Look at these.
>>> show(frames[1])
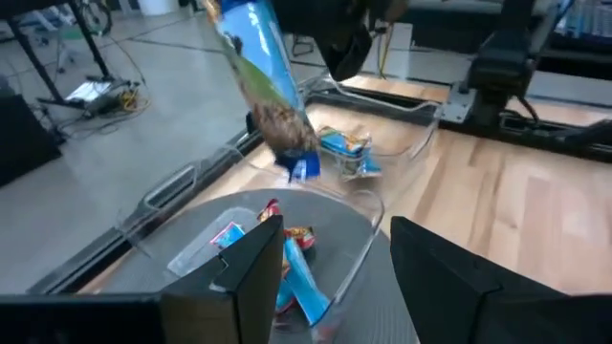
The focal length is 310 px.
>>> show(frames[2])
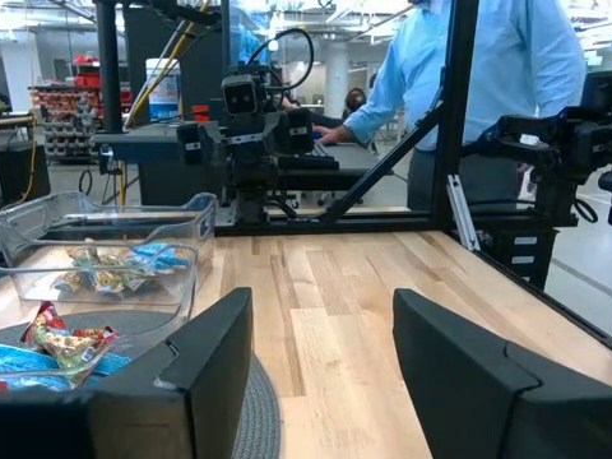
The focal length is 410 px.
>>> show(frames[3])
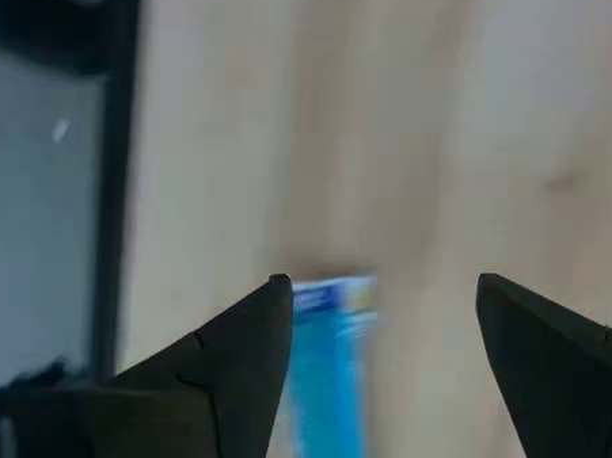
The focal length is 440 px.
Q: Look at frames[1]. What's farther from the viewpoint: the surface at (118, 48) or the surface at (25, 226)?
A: surface at (118, 48)
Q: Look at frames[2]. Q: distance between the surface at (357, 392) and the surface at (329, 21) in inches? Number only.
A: 146.7
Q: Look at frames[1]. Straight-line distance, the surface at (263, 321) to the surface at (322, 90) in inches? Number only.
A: 28.5
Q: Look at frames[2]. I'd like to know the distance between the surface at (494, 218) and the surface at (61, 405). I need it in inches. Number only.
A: 32.6
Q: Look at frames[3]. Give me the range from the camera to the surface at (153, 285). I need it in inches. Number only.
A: 8.4
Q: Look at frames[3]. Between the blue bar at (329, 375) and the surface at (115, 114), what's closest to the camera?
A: blue bar at (329, 375)
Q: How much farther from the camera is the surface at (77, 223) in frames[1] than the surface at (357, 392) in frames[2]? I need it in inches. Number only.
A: 59.9
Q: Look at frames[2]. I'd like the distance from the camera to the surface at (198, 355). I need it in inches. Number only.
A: 2.6
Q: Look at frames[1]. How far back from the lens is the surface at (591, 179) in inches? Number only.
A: 18.4
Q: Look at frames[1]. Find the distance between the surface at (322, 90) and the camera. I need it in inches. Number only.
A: 29.9
